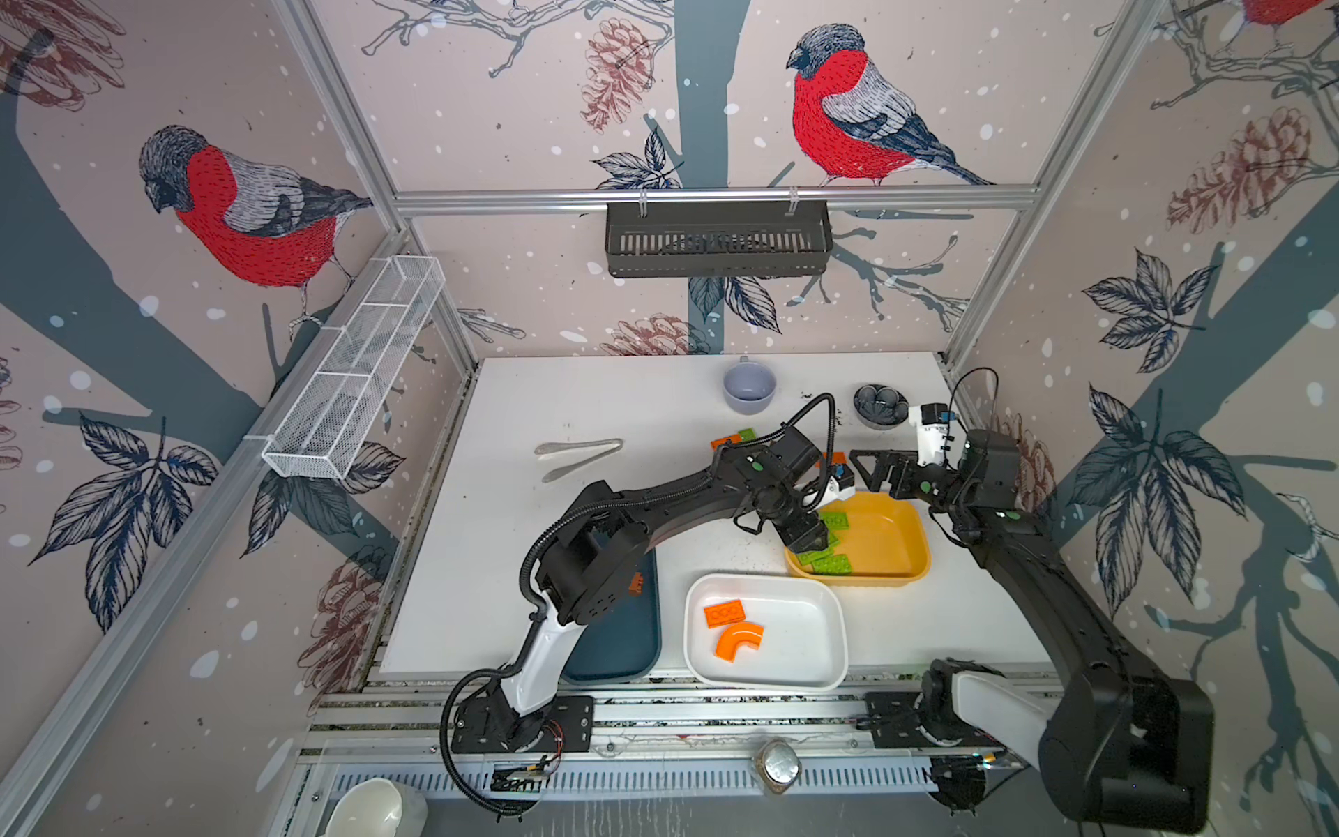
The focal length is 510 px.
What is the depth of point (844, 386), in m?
1.180
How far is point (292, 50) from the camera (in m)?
0.755
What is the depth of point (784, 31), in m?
0.800
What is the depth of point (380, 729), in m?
0.756
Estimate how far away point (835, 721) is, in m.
0.754
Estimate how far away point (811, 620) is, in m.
0.840
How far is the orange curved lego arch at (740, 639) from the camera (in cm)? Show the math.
Endpoints: (715, 649), (765, 629)
Real size ≈ 8.9 cm
Size in pixels = √((765 - 715)² + (649 - 629)²) = 54 px
Depth = focal length · real size / size in pixels = 510 · 8.9 / 54 = 84.1 cm
